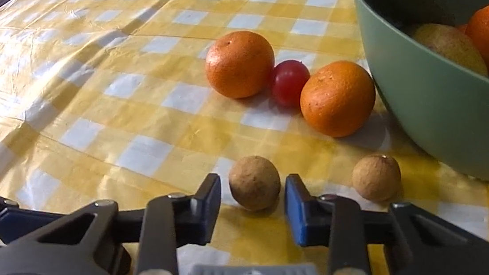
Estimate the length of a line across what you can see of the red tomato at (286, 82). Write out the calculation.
True size ≈ 3.0 cm
Opposite edges: (279, 104), (295, 60)
Apparent size = √((295 − 279)² + (104 − 60)²) = 47 px
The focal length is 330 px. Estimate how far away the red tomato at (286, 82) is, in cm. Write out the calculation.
Depth = focal length × true size ÷ apparent size = 330 × 3.0 ÷ 47 = 21.1 cm
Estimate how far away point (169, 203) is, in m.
0.093
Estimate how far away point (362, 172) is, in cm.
14.9
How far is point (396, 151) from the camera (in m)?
0.177
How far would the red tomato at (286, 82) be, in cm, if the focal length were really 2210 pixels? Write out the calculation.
Depth = focal length × true size ÷ apparent size = 2210 × 3.0 ÷ 47 = 141.1 cm
